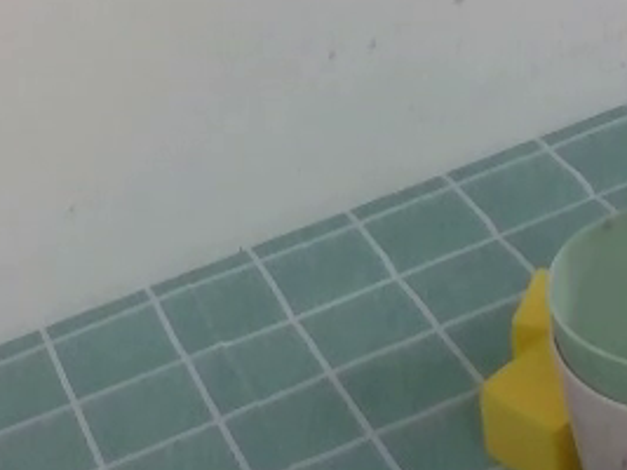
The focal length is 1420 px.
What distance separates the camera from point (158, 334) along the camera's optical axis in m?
0.63

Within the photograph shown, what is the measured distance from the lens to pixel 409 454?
54.1 cm

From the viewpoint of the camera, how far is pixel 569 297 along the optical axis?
446 mm

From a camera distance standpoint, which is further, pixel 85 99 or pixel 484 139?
pixel 484 139

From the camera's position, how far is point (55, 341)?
2.094ft

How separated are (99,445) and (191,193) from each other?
13.0 centimetres

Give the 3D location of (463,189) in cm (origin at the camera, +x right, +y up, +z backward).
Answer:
(7.2, 2.2, -68.1)

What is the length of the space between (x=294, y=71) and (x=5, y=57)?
0.13 m

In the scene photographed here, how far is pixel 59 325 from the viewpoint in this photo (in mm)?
648

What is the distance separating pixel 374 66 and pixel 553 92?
0.10 m

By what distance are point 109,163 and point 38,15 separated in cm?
7.6

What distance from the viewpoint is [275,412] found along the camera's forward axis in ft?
1.88

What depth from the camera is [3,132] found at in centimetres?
59.7

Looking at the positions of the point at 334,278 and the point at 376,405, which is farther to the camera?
the point at 334,278

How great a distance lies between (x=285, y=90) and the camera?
64.0 centimetres

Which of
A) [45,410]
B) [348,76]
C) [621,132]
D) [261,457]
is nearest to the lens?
[261,457]

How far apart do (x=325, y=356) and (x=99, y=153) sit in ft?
0.43

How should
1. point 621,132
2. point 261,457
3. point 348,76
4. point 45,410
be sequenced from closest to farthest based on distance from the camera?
point 261,457 → point 45,410 → point 348,76 → point 621,132

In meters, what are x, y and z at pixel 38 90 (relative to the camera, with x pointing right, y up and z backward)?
(-0.113, 0.059, -0.594)

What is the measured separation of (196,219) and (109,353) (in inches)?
2.97

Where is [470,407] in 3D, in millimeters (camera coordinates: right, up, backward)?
(62, -68, -556)

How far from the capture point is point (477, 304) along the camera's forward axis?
60.8cm

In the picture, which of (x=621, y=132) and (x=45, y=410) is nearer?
(x=45, y=410)
